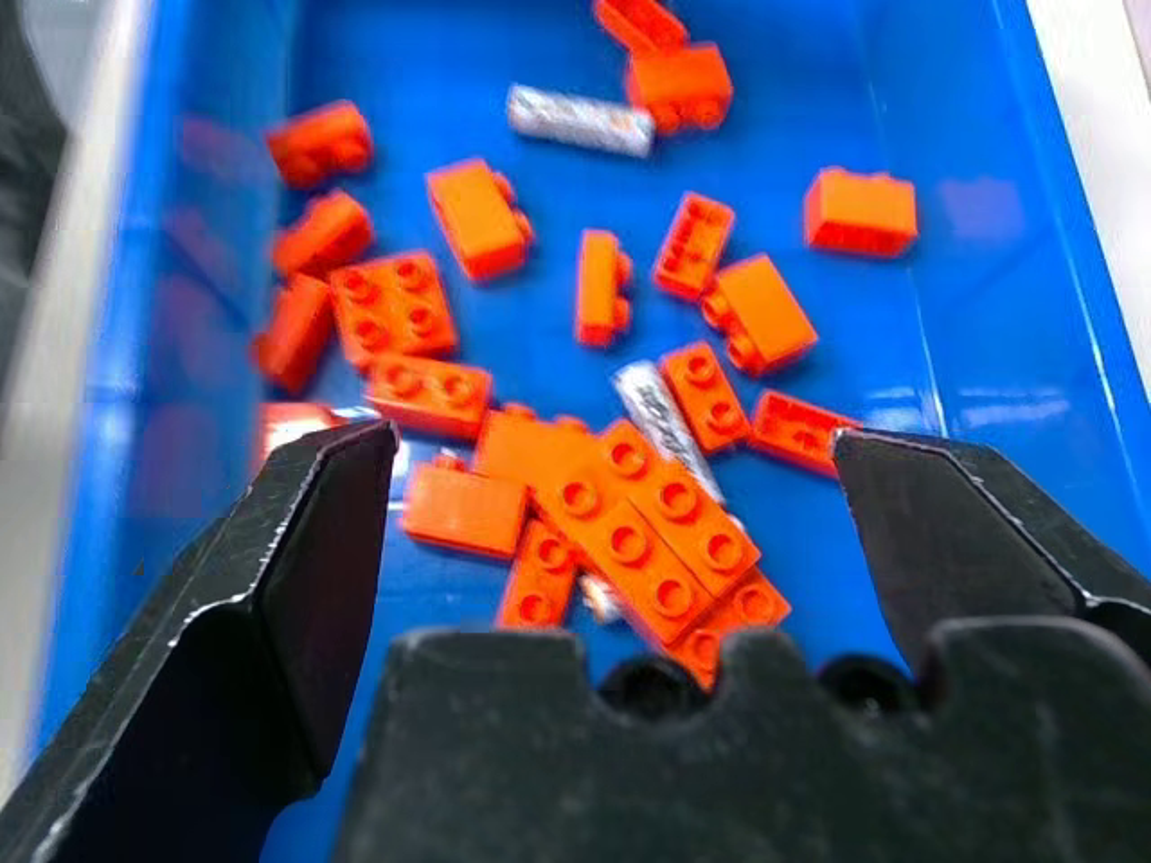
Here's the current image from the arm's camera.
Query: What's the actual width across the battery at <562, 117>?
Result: Looks like 1.4 cm.
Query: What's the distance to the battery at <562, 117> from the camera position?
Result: The battery at <562, 117> sits about 22.5 cm away.
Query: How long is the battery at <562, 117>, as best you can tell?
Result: About 4.8 cm, I think.
